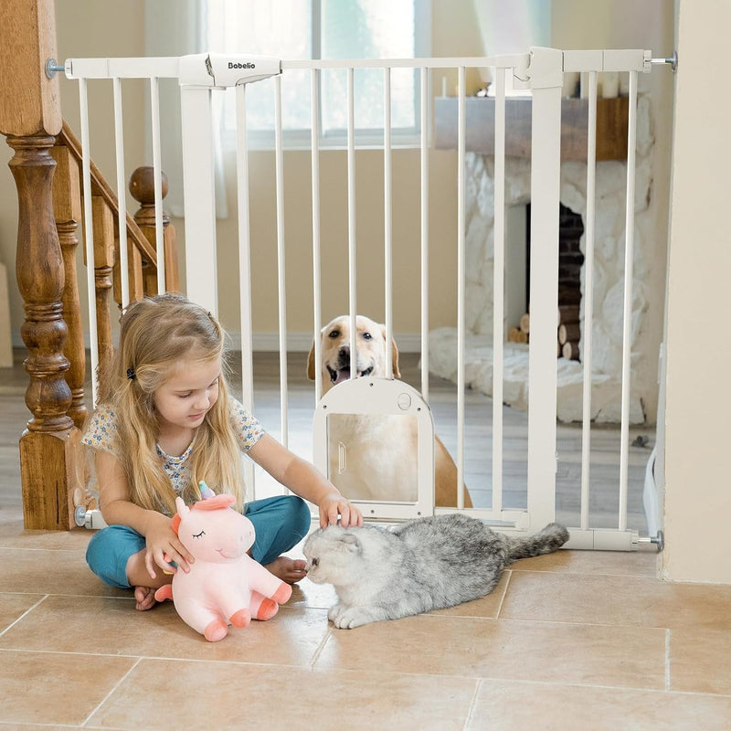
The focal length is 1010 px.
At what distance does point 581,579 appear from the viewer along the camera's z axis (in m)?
1.89

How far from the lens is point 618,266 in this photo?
14.8 feet

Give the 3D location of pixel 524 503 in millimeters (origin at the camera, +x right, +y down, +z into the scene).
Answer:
(485, 420, 3098)

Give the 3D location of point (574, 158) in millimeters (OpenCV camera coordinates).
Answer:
(934, -926, 4531)

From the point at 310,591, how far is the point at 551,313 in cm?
70

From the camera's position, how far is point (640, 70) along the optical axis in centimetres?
184

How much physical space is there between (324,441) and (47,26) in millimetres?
1018

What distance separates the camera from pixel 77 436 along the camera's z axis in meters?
2.27

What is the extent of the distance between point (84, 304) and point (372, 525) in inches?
147

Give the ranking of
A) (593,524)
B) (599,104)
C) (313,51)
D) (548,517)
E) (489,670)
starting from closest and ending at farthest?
1. (489,670)
2. (548,517)
3. (593,524)
4. (599,104)
5. (313,51)

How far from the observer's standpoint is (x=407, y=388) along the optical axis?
2.05m

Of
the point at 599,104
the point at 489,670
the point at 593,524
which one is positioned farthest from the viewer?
the point at 599,104

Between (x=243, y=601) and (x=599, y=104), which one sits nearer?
(x=243, y=601)

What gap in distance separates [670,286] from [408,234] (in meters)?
3.95

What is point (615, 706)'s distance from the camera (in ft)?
4.58

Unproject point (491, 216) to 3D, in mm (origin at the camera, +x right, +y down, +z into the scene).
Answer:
(653, -777, 5270)

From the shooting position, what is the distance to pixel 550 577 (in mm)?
1903

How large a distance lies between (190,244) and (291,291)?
379cm

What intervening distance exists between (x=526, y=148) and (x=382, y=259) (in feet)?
4.42

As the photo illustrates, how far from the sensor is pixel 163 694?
145cm

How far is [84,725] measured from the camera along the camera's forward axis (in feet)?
4.48

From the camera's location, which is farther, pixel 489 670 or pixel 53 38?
pixel 53 38

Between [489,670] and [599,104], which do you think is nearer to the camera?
[489,670]
